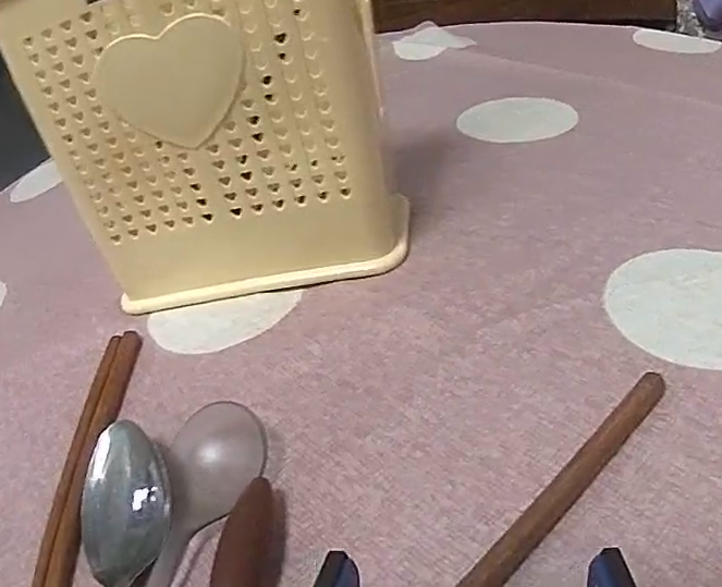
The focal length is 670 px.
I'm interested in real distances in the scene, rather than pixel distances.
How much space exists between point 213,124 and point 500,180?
0.144 meters

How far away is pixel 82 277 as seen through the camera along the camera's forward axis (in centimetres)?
34.1

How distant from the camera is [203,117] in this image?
0.235m

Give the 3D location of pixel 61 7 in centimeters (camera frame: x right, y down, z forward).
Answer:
(-11.0, -10.5, 20.9)

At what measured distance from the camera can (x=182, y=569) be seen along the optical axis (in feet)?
0.583

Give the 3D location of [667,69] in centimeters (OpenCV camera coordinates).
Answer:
(20.2, -16.2, 41.1)

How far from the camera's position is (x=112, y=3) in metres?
0.209

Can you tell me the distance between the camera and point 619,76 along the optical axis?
41.0 centimetres

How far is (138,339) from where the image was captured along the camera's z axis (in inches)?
10.75

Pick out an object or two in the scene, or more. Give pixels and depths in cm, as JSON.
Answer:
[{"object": "single brown chopstick", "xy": [506, 555], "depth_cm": 15.3}, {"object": "pink tablecloth", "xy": [692, 512], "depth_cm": 15.2}]

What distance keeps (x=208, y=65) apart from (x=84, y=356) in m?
0.137

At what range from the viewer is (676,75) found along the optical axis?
0.401m

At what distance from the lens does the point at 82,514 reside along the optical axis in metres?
0.186

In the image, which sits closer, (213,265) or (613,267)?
(613,267)

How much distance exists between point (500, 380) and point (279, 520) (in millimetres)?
81

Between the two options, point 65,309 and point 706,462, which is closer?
point 706,462

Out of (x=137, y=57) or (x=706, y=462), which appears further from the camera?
(x=137, y=57)

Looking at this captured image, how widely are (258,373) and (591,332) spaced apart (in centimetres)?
11.8
